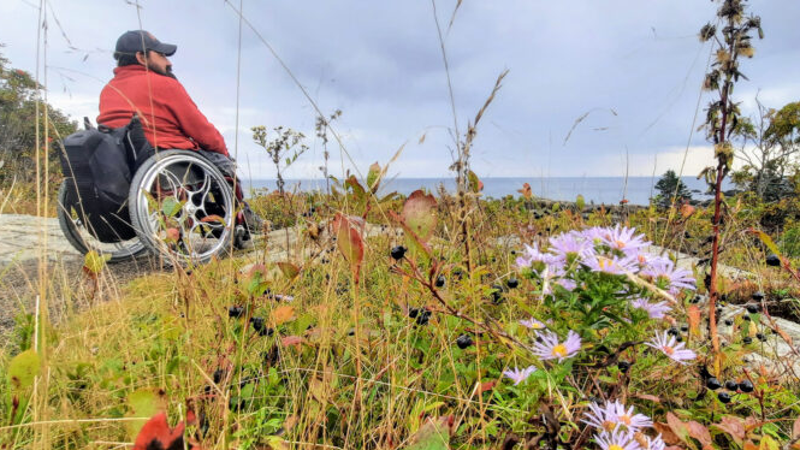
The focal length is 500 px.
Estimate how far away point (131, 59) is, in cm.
291.3
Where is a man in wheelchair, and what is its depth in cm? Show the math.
Location: (164, 112)
Edge pixels: (116, 47), (258, 230)
Apparent size = √((258 - 116)² + (230 - 47)²) = 232 px
Real size ≈ 123.7 cm
Depth = focal length × real size / apparent size = 500 × 123.7 / 232 = 266.6 cm
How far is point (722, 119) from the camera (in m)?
1.198
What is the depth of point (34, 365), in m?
0.803
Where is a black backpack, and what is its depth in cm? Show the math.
Location: (104, 176)
Edge pixels: (101, 241), (106, 126)
Apparent size = √((106 - 101)² + (241 - 126)²) = 115 px
Real size ≈ 52.1 cm
Depth = focal length × real size / apparent size = 500 × 52.1 / 115 = 226.5 cm
